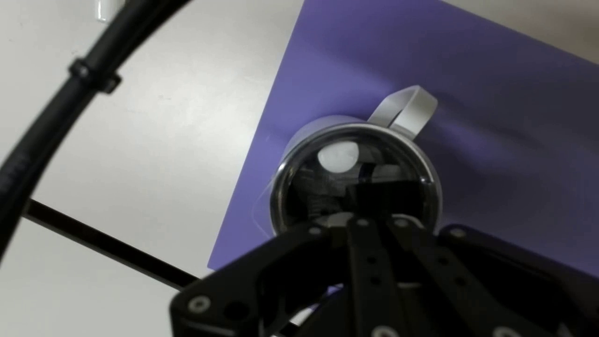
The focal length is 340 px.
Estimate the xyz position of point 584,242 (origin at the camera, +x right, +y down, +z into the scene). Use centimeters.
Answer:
(22.0, 5.6, 26.7)

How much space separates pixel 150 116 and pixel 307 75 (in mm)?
127

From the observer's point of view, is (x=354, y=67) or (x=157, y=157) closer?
(x=354, y=67)

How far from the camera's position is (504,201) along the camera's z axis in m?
0.264

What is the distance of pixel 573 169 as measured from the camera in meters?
0.256

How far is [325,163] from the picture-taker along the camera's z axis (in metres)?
0.186

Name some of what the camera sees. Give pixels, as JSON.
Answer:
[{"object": "black cable", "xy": [61, 103]}]

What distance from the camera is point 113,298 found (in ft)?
1.013

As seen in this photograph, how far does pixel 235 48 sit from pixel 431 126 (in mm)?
157

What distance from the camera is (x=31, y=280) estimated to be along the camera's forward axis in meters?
0.311

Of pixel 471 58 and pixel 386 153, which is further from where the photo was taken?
pixel 471 58

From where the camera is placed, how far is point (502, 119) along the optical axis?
0.252 m

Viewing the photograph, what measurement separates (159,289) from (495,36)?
1.097 feet

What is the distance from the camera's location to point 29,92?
274 mm

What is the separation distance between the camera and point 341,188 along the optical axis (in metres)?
0.191

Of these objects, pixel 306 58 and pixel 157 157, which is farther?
pixel 157 157

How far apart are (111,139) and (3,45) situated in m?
0.107

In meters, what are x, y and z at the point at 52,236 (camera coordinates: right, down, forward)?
(-0.218, 0.058, 0.301)
